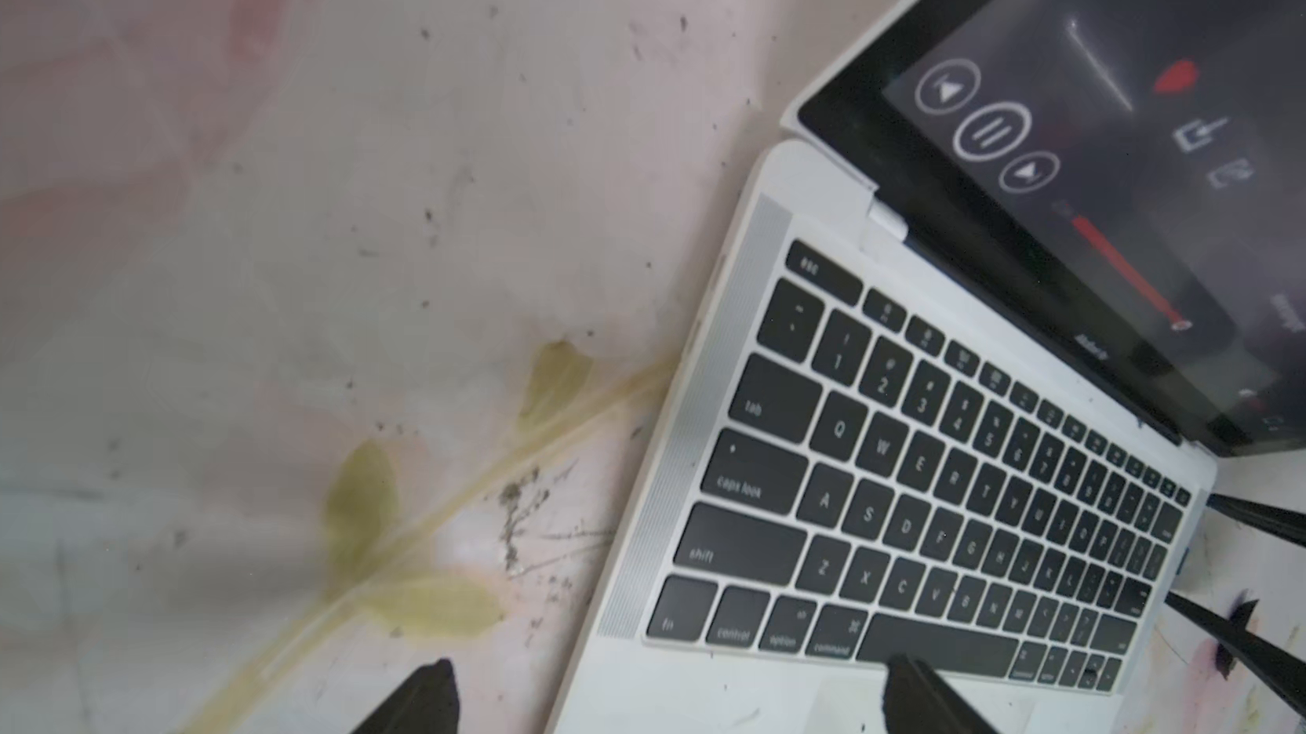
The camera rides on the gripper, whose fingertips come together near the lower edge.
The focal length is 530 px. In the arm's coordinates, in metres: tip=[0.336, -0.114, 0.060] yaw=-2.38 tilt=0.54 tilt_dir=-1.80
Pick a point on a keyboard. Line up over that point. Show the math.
Keyboard: pixel (918, 515)
Where the gripper would land: (603, 592)
Error right in the picture ≈ 0.105 m
Error up in the picture ≈ 0.000 m
Picture right, in the arm's axes = (cos(yaw), sin(yaw)) = (cos(-2.38), sin(-2.38)) = (-0.724, -0.690)
Picture up, in the arm's axes = (-sin(yaw), cos(yaw)) = (0.690, -0.724)
Move = error right × picture right + error up × picture up = 0.105 × (-0.724, -0.690) + 0.000 × (0.690, -0.724) = (-0.076, -0.072) m
Goal = tip + move = (0.336, -0.114) + (-0.076, -0.072) = (0.260, -0.186) m
Length of the move = √((-0.076)² + (-0.072)²) = 0.105 m
Lined up to begin with (within 0.02 m)? 0.105 ≥ 0.02, so no
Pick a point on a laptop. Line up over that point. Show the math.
Laptop: pixel (1074, 267)
Where the gripper would land: (603, 592)
Error right in the picture ≈ 0.138 m
Error up in the picture ≈ 0.072 m
Picture right, in the arm's axes = (cos(yaw), sin(yaw)) = (cos(-2.38), sin(-2.38)) = (-0.724, -0.690)
Picture up, in the arm's axes = (-sin(yaw), cos(yaw)) = (0.690, -0.724)
Move = error right × picture right + error up × picture up = 0.138 × (-0.724, -0.690) + 0.072 × (0.690, -0.724) = (-0.050, -0.147) m
Goal = tip + move = (0.336, -0.114) + (-0.050, -0.147) = (0.286, -0.261) m
Length of the move = √((-0.050)² + (-0.147)²) = 0.155 m
Lined up to begin with (within 0.02 m)? 0.155 ≥ 0.02, so no
